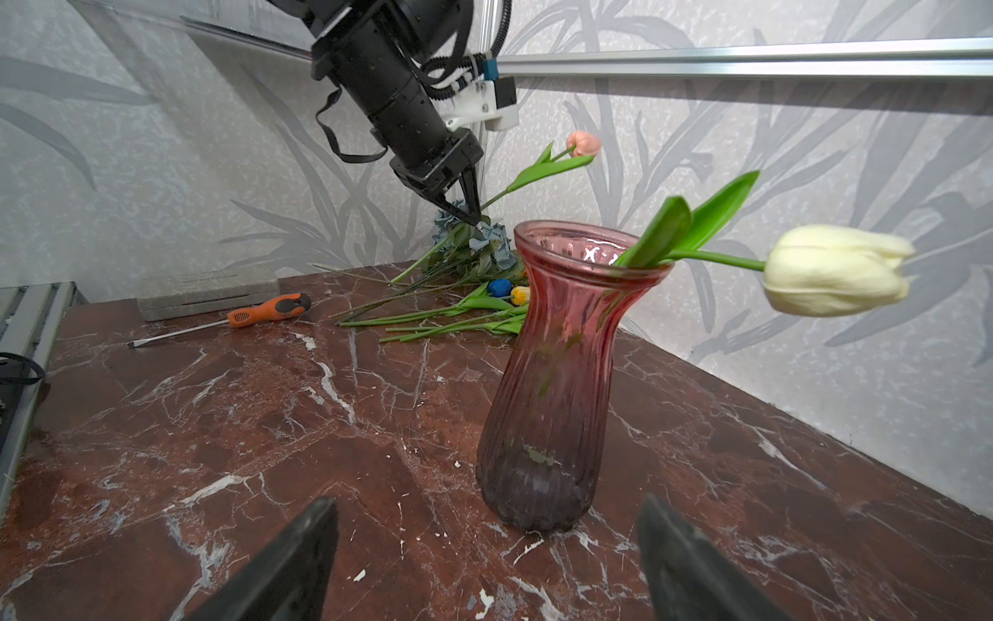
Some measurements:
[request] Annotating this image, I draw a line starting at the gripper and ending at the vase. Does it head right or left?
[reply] right
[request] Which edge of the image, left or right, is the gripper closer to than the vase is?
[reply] left
